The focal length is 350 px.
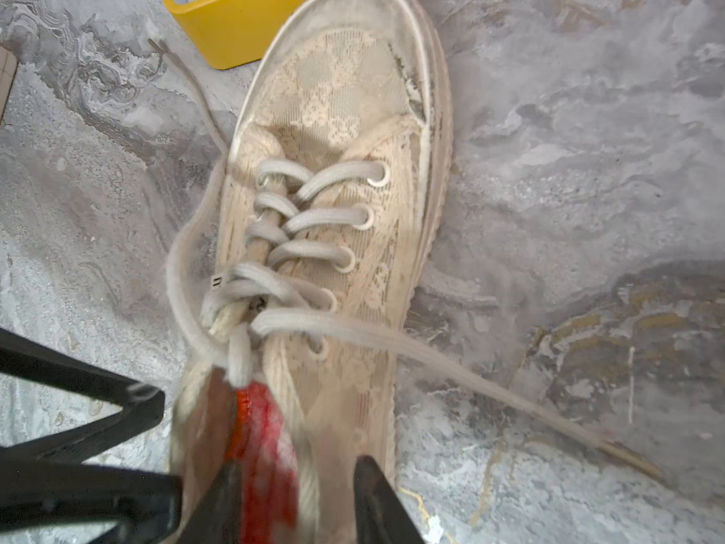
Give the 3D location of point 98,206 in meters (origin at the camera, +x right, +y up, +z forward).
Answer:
(-0.184, 0.043, 0.215)

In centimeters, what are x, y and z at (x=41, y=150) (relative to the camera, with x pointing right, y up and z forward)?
(-25.3, 9.0, 23.6)

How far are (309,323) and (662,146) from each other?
0.157 metres

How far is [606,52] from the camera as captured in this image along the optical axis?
170mm

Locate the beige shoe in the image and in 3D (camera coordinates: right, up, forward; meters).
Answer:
[335, 217], at (-0.011, 0.019, 0.130)

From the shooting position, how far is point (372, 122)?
0.147 meters

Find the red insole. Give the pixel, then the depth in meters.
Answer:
(262, 459), 0.097 meters

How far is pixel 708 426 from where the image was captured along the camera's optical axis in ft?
0.471

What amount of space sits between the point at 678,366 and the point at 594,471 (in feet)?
0.153

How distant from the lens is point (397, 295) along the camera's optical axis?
134 mm

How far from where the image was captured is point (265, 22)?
18.3cm

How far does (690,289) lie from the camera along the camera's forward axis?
15.1 centimetres

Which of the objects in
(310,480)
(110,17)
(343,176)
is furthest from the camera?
(110,17)

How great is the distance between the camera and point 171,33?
22.4cm

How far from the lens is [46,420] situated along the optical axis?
0.643 feet

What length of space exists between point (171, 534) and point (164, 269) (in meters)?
0.150

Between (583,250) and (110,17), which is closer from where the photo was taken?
(583,250)

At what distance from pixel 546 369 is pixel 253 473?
121 millimetres

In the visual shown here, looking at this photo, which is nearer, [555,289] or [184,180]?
[555,289]
